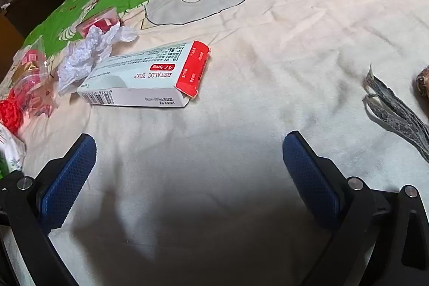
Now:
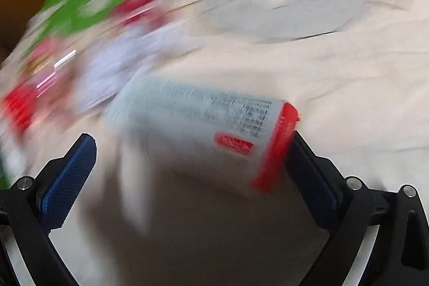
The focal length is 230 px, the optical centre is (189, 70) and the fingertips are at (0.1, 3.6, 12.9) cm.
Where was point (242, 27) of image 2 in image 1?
[173, 17]
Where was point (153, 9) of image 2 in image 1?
[111, 15]
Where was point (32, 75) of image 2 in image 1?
[22, 77]
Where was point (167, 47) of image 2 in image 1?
[121, 37]
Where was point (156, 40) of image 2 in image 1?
[113, 34]
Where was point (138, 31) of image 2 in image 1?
[99, 30]
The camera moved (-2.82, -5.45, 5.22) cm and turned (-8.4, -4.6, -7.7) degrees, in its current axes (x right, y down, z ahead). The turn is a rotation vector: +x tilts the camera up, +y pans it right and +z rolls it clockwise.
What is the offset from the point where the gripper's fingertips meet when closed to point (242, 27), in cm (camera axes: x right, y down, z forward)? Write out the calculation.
In image 1: (173, 17)
Lens distortion: small
With the camera's turn undone = (173, 17) rotated by (8.4, 4.6, 7.7) degrees = (201, -20)
Parallax in y = -20 - 27 = -47 px
Pixels from centre = -20 - 70 = -90 px
Depth = (focal length × move down - pixels from centre × move ahead) / parallax = (230 × (-5.45) - (-90) × 5.22) / (-47) = (-1253.5 - (-469.8)) / (-47) = -783.7 / (-47) = 16.7 cm
Right of the camera = (x - centre x) × depth / focal length = (242 - 189) × 16.7 / 230 = 3.8 cm
Down from the camera = (y - centre y) × depth / focal length = (27 - 70) × 16.7 / 230 = -3.1 cm
Offset = (right, down, depth) - fingertips = (3.8, -3.1, 16.7) - (0.1, 3.6, 12.9) = (3.7, -6.7, 3.8) cm
Is that point where the fingertips would close? no
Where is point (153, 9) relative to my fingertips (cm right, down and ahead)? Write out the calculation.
In image 1: (111, 15)
Lens distortion: small
With the camera's turn undone = (111, 15) rotated by (8.4, 4.6, 7.7) degrees = (138, -30)
Parallax in y = -30 - 9 = -39 px
Pixels from centre = -30 - 70 = -100 px
Depth = (focal length × move down - pixels from centre × move ahead) / parallax = (230 × (-5.45) - (-100) × 5.22) / (-39) = (-1253.5 - (-522)) / (-39) = -731.5 / (-39) = 18.8 cm
Right of the camera ≈ -3.1 cm
Down from the camera ≈ -5.1 cm
Offset = (right, down, depth) - fingertips = (-3.1, -5.1, 18.8) - (0.1, 3.6, 12.9) = (-3.2, -8.7, 5.9) cm
Is that point where the fingertips would close? no
